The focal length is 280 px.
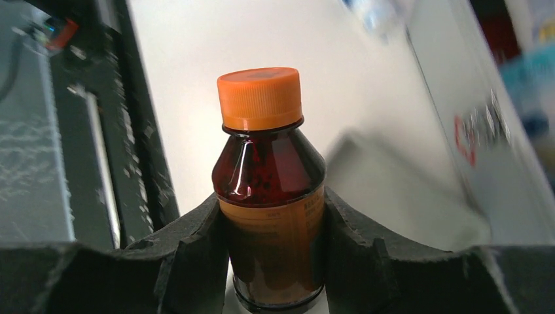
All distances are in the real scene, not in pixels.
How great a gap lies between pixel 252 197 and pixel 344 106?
22.8cm

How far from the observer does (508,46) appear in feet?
0.730

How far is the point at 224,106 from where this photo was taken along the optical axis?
8.9cm

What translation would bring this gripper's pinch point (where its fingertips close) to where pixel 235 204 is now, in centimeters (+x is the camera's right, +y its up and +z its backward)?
(-1.3, 0.2, 5.7)

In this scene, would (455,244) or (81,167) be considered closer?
(455,244)

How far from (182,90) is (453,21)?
291 mm

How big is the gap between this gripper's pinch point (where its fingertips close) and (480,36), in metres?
0.147

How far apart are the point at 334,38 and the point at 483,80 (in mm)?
170

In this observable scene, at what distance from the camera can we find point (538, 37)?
20.4cm

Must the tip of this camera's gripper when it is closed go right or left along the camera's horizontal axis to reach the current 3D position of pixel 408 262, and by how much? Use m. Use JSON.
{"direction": "right", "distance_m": 0.023}

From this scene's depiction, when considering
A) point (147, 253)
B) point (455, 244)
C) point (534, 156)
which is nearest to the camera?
point (147, 253)

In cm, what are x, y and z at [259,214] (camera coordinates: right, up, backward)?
(-0.7, -1.9, -9.1)

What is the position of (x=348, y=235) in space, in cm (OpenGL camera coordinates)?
(2.0, -2.3, -8.4)

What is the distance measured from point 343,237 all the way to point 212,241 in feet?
0.138

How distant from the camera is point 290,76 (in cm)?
8.5

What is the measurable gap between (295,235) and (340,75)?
24.0 cm

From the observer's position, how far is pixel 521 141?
0.494ft

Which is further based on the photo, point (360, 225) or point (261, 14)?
point (261, 14)

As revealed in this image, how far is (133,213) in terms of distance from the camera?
0.349m

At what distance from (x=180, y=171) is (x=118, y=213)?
4.05 inches

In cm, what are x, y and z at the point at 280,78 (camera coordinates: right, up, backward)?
(0.0, 2.3, -8.2)

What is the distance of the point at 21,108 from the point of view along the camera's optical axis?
42.4cm

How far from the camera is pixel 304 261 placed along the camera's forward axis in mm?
102

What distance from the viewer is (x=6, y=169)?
41.7cm

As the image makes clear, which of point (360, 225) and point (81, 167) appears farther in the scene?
point (81, 167)

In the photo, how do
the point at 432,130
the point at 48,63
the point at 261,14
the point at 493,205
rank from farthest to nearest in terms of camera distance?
the point at 48,63 > the point at 261,14 > the point at 432,130 > the point at 493,205

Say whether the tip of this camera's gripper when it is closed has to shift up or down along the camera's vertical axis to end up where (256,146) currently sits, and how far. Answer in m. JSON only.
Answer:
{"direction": "up", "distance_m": 0.021}
